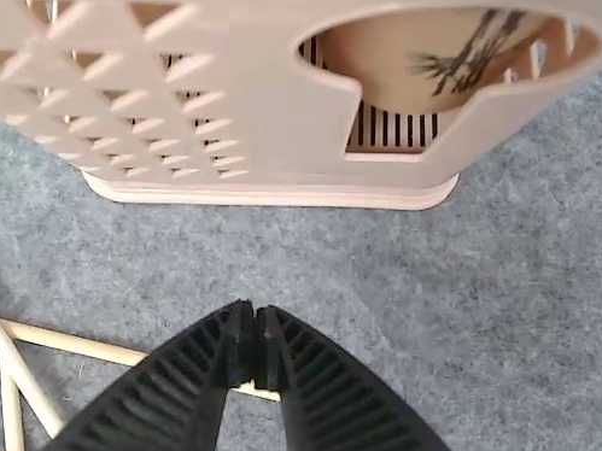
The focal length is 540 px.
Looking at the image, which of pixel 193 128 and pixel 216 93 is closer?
pixel 216 93

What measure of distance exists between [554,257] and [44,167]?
195 mm

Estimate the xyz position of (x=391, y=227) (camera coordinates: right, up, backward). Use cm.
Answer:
(3.4, -0.1, -20.5)

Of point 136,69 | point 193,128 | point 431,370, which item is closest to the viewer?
point 136,69

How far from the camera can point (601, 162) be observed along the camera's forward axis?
0.685 ft

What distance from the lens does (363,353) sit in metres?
0.197

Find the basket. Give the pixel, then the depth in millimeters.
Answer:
(263, 86), 106 millimeters

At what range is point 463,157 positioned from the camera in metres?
0.151

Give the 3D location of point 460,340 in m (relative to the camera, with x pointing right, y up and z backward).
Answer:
(0.058, -0.042, -0.198)

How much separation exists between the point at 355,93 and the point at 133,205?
0.409ft

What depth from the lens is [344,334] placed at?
0.198m

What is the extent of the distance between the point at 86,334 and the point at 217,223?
6.2 centimetres

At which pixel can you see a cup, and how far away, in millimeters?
[443,57], 102 millimeters

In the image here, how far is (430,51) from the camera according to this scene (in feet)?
0.330

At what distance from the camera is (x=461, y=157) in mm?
151

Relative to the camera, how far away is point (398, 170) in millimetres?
165

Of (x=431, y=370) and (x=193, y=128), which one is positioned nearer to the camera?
(x=193, y=128)

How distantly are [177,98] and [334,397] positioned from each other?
68 mm

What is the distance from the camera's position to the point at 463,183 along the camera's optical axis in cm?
20.7
